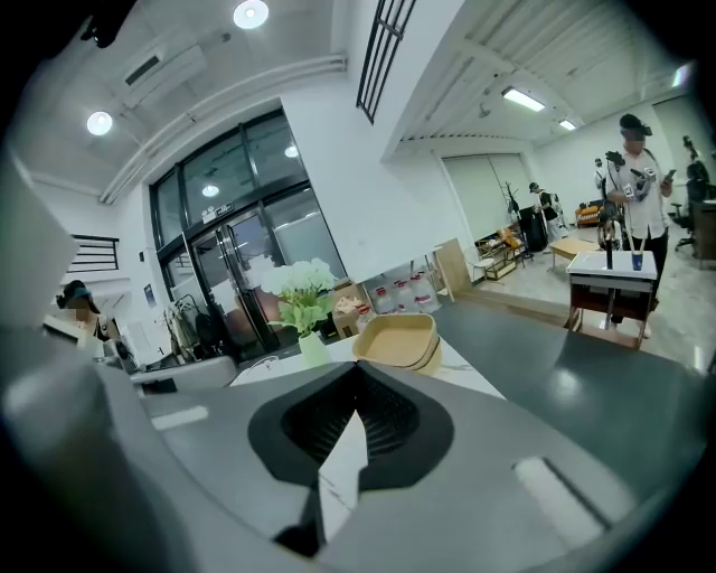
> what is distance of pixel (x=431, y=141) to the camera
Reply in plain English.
I'd estimate 2.53 meters.
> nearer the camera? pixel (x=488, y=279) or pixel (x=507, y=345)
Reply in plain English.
Closer: pixel (x=507, y=345)
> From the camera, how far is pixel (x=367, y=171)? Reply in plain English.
It's roughly 2.48 meters from the lens.
